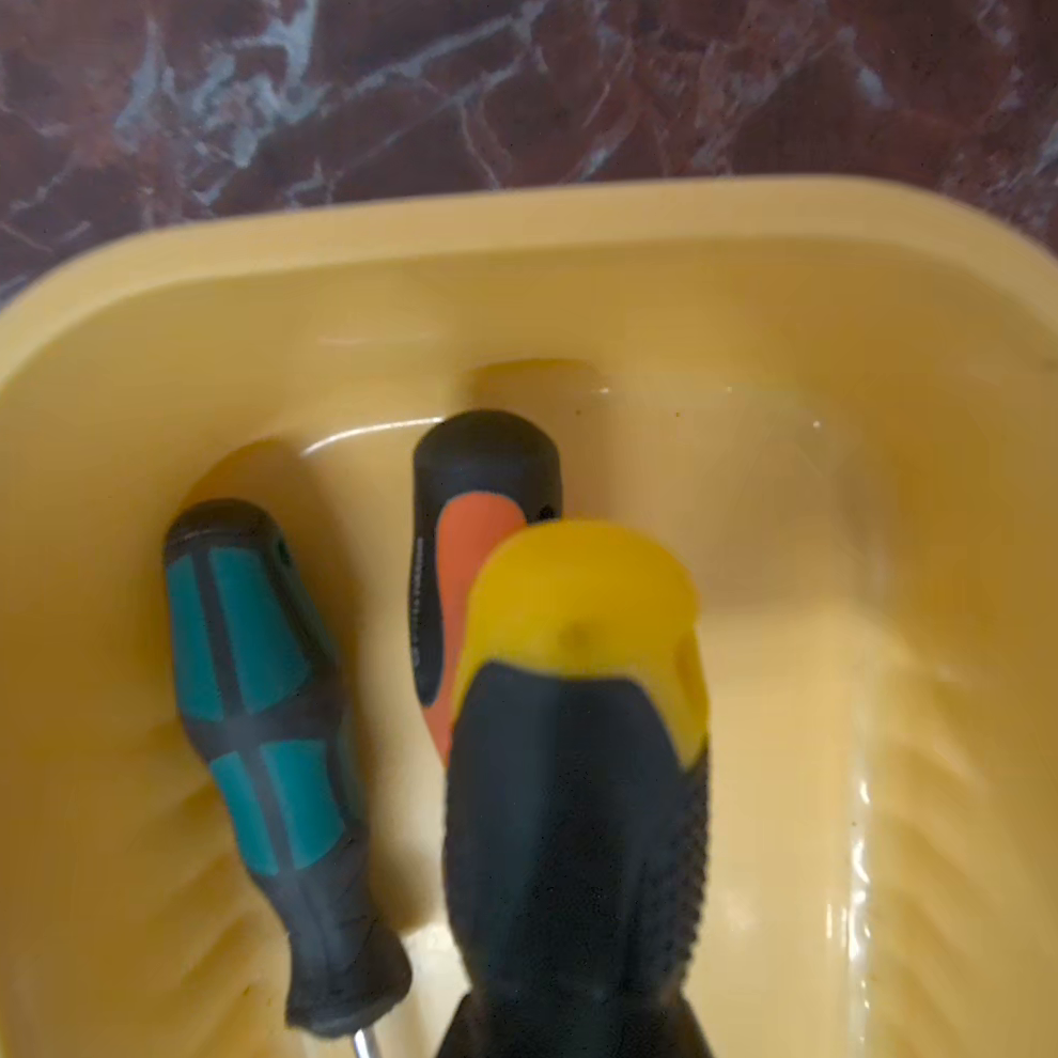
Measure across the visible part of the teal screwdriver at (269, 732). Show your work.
Real size ≈ 9.9 cm
Edge pixels: (215, 500), (340, 1036)
Size in the image = √((340 − 215)² + (1036 − 500)²) = 550 px
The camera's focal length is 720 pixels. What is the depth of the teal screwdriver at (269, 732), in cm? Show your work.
Distance from the camera = focal length × real size ÷ size in the image = 720 × 9.9 ÷ 550 = 13.0 cm
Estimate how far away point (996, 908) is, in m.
0.124
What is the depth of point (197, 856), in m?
0.144
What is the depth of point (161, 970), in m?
0.133
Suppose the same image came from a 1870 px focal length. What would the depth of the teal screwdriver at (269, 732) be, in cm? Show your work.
Distance from the camera = focal length × real size ÷ size in the image = 1870 × 9.9 ÷ 550 = 33.7 cm
